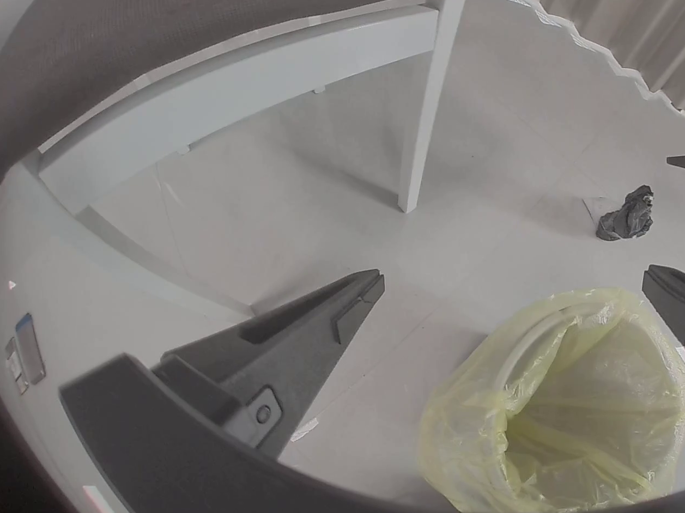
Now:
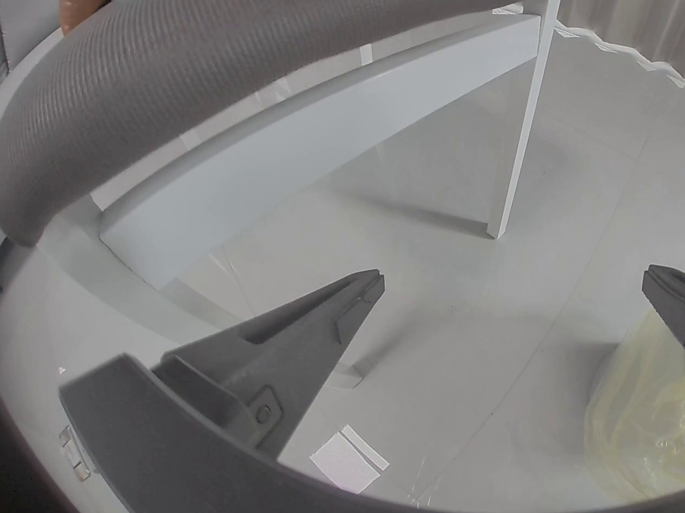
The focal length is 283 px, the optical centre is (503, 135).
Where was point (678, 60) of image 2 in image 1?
[649, 72]
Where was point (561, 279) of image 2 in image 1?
[458, 264]
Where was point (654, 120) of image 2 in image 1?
[605, 126]
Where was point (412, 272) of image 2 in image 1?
[319, 229]
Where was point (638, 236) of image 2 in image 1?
[549, 238]
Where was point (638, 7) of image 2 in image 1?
[622, 11]
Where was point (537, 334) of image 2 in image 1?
[421, 311]
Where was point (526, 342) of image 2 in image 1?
[409, 317]
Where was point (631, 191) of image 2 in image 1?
[556, 192]
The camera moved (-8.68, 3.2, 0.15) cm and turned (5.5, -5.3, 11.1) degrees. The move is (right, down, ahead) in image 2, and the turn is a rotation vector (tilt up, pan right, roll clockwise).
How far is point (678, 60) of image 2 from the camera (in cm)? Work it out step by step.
Match in image 1: (649, 72)
Lens distortion: too large to triangulate
Estimated depth: about 114.4 cm
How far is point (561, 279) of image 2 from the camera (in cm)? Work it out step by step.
Match in image 1: (458, 264)
Lens distortion: too large to triangulate
Estimated depth: about 45.5 cm
